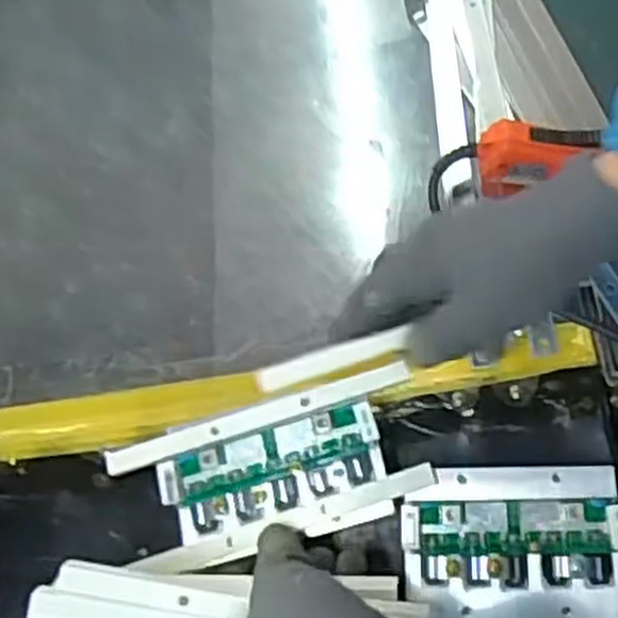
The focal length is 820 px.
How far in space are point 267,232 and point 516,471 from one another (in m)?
0.241

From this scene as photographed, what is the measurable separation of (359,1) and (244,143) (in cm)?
15.1

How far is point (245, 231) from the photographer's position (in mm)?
601

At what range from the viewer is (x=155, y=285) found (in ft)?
1.991

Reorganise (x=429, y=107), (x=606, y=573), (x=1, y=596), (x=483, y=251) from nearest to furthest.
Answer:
(x=483, y=251), (x=606, y=573), (x=1, y=596), (x=429, y=107)

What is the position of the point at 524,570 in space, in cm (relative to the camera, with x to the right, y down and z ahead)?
(12.0, 14.2, 46.3)

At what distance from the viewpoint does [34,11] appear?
71.8 centimetres

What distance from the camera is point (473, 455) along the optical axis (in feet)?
1.728

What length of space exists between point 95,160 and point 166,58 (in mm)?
108

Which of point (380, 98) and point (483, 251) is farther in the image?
point (380, 98)

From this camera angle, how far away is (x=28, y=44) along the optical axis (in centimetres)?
69.3

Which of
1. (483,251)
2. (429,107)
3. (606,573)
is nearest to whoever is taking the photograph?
(483,251)

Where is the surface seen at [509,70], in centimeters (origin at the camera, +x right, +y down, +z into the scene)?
(15.2, -18.1, 59.3)

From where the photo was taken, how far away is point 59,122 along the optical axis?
0.624 metres

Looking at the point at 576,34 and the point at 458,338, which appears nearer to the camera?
the point at 458,338

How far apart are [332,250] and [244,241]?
0.213 ft

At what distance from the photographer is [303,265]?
1.918ft

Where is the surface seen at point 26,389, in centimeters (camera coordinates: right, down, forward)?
(-18.7, 5.0, 59.1)

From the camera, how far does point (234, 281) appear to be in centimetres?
59.0

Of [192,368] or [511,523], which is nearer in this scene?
[511,523]

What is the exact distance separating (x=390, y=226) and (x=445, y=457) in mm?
161

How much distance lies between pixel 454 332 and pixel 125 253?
30.6 cm

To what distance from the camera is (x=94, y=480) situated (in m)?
0.561
